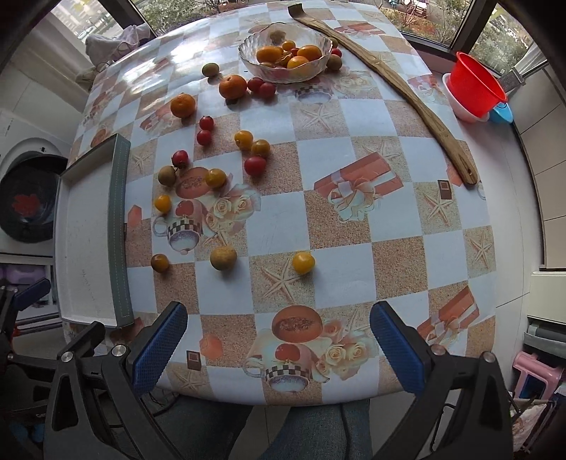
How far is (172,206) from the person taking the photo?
254mm

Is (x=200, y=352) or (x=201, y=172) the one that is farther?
(x=201, y=172)

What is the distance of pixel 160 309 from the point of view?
24.5cm

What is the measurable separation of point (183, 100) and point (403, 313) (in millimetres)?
392

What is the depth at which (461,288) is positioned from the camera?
7.65 inches

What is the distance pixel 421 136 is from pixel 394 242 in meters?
0.16

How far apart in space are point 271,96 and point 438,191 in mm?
251

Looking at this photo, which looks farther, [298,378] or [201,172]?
[201,172]

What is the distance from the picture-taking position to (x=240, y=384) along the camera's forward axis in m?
0.21

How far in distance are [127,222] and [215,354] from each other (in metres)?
0.22

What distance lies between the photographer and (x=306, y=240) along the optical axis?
22.9cm

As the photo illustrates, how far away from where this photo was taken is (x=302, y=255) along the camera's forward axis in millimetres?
216

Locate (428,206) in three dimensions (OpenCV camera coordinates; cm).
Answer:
(18.0, -4.3, 21.3)

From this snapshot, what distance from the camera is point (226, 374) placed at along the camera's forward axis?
219 millimetres

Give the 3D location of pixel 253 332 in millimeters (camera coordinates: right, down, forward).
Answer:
(-27, 101, 226)

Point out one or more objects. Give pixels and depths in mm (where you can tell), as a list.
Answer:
- red bucket (474,87)
- empty grey tray (120,226): 253 mm
- glass bowl (248,58)
- long wooden stick (394,79): 219 mm

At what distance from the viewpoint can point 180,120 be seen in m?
0.27
